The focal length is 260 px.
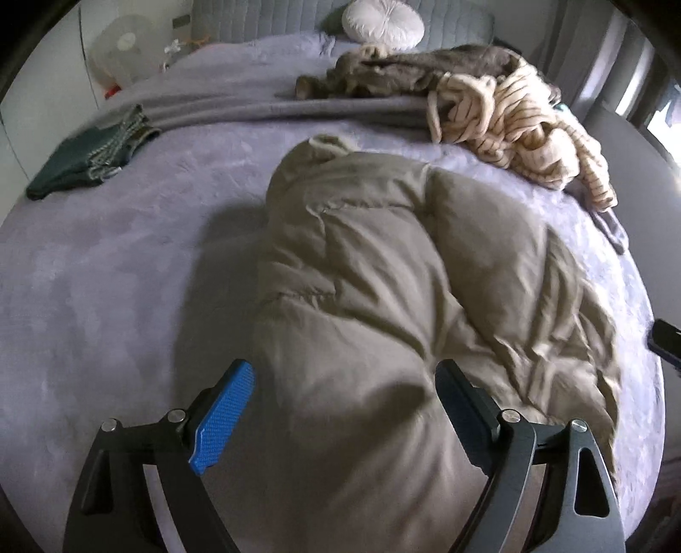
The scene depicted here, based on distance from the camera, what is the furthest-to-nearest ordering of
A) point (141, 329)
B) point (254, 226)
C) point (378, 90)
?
1. point (378, 90)
2. point (254, 226)
3. point (141, 329)

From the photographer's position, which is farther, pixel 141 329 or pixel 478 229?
pixel 141 329

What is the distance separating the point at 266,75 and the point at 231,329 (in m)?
0.674

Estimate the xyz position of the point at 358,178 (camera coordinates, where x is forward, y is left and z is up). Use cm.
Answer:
(15.4, -1.0, 6.9)

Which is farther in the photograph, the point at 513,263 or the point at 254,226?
the point at 254,226

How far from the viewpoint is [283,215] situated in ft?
0.553

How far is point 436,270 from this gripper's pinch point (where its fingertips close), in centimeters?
6.7

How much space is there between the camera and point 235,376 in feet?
0.314

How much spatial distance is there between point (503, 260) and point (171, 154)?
47.9cm

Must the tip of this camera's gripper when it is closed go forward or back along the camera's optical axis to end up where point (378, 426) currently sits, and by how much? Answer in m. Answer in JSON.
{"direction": "back", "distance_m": 0.023}

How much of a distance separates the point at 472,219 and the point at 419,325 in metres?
0.068

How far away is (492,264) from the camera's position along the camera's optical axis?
4.87 inches

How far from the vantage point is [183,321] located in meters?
0.211

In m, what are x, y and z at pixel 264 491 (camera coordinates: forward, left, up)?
(0.153, 0.061, -0.158)

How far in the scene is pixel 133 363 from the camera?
18.1 centimetres

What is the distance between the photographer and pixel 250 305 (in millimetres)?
226

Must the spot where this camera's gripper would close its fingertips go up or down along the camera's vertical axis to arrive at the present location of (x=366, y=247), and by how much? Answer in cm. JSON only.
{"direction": "up", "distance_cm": 5.7}

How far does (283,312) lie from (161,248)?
0.208 meters

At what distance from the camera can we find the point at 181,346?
20.0 centimetres

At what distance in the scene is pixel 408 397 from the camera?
111 millimetres

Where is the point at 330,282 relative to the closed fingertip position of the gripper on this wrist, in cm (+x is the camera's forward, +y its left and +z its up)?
(0.2, 0.6, 3.8)

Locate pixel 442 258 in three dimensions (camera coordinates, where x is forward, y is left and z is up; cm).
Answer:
(13.4, -5.4, 1.7)

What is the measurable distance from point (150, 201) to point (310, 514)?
382 mm

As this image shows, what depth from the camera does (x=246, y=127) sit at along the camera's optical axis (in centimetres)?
37.9

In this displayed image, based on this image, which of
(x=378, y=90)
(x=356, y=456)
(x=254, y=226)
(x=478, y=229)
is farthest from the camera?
(x=378, y=90)

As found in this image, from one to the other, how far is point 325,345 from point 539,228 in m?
0.146

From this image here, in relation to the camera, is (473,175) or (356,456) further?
(473,175)
